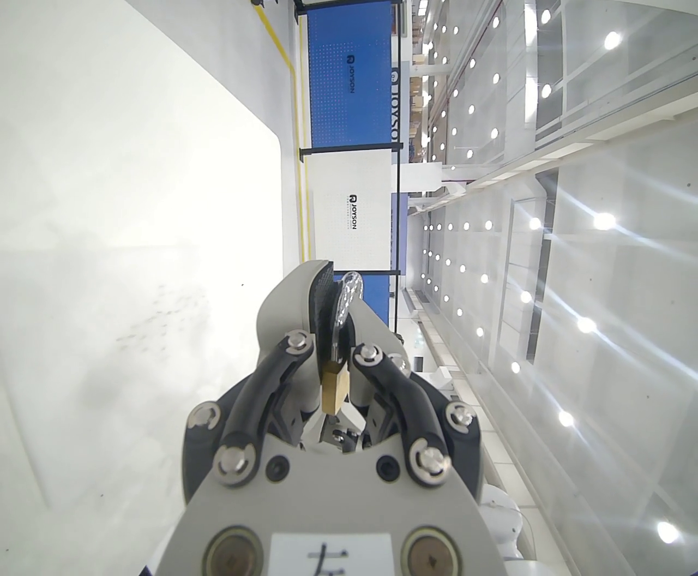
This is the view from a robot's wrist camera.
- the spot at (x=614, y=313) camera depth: 3.746 meters
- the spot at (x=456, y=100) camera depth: 6.934 meters
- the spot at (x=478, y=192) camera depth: 6.939 meters
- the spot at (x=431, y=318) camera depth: 8.324 meters
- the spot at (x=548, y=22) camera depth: 4.102 meters
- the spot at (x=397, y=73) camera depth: 2.728 meters
